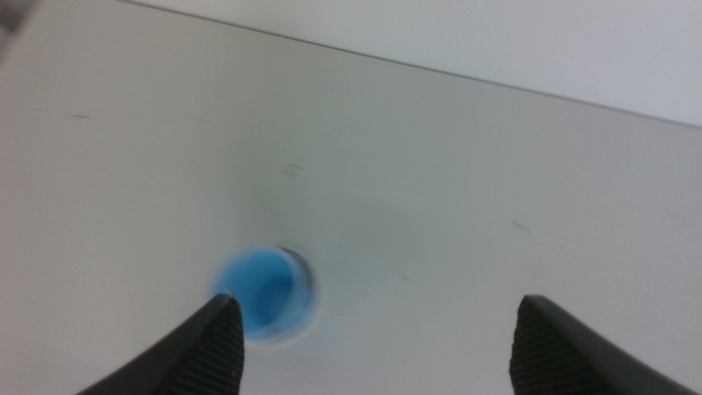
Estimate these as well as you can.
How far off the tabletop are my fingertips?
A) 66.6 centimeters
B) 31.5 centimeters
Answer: B
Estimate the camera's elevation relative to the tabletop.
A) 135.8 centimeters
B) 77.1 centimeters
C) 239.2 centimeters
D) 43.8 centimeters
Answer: D
